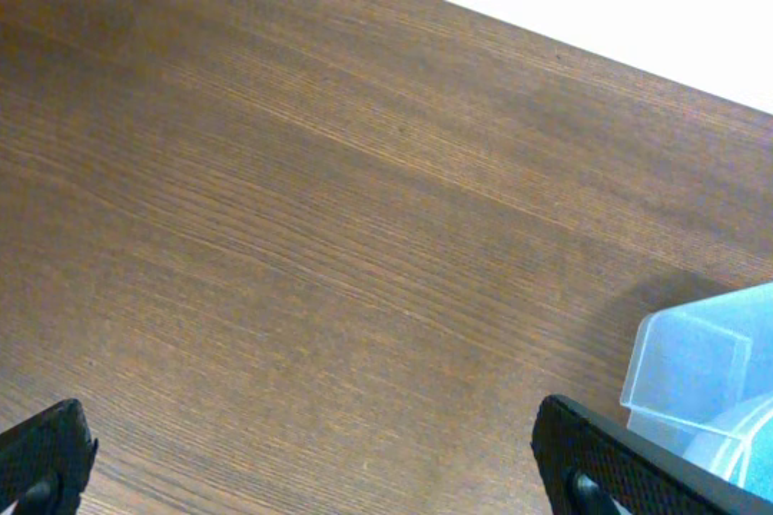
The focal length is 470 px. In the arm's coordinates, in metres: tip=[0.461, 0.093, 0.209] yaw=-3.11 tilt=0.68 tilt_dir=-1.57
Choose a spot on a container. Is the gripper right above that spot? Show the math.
Container: pixel (699, 381)
Spot straight below the gripper: (307, 384)
Error right in the picture ~ 0.260 m
Error up in the picture ~ 0.002 m
Picture right, in the arm's axes = (cos(yaw), sin(yaw)) = (cos(-3.11), sin(-3.11)) = (-1.000, -0.032)
Picture up, in the arm's axes = (-sin(yaw), cos(yaw)) = (0.032, -1.000)
Move = error right * picture right + error up * picture up = 0.260 * (-1.000, -0.032) + 0.002 * (0.032, -1.000) = (-0.260, -0.010) m
New position = tip + move = (0.461, 0.093) + (-0.260, -0.010) = (0.201, 0.083) m
Length of the move = sqrt((-0.260)**2 + (-0.010)**2) = 0.260 m
Lined up (within 0.02 m)? 0.260 >= 0.02, so no
